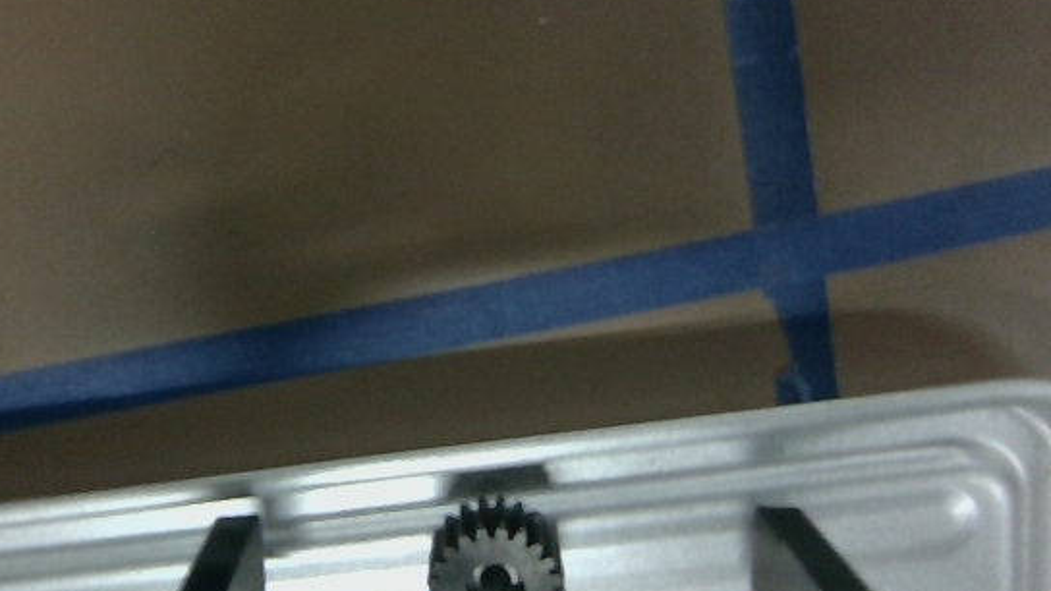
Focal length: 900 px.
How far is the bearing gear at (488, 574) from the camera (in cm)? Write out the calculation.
Actual size: about 2.1 cm
Edge pixels: (429, 574), (561, 574)
Size in the image = 561 - 429 = 132 px
Distance from the camera = focal length * actual size / size in the image = 900 * 2.1 / 132 = 14.3 cm
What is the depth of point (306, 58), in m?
0.14
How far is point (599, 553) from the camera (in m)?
0.15
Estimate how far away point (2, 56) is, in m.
0.14
